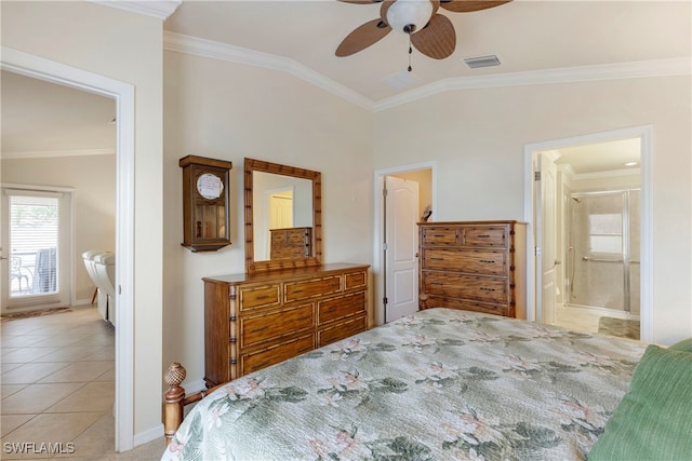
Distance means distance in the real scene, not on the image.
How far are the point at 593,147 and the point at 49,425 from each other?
235 inches

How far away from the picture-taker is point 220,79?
2779 mm

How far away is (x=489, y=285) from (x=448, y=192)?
1206mm

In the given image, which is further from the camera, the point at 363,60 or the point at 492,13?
the point at 363,60

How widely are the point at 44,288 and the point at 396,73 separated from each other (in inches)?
251

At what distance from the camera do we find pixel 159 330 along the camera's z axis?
202cm

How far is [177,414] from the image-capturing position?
1086 millimetres

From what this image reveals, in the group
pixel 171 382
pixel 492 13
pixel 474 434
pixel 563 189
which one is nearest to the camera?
pixel 474 434

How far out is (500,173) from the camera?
3.35 meters

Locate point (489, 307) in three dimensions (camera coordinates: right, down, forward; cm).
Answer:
(136, 73, 298)

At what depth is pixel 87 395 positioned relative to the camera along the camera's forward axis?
8.00 ft

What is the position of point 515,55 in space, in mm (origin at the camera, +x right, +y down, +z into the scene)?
(1510, -1563, 2811)

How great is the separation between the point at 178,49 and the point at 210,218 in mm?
1388

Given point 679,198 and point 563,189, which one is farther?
point 563,189

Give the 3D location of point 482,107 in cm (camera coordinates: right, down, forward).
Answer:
(149, -135, 344)

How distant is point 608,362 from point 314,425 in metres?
1.24

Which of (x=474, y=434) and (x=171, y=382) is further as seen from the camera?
(x=171, y=382)

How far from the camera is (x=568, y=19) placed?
2.27 m

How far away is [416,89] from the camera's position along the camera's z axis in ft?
12.5

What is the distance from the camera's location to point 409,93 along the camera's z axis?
12.8 ft

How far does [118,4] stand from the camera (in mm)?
1879

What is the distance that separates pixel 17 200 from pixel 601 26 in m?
7.69

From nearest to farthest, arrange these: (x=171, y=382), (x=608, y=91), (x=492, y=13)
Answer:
(x=171, y=382) < (x=492, y=13) < (x=608, y=91)
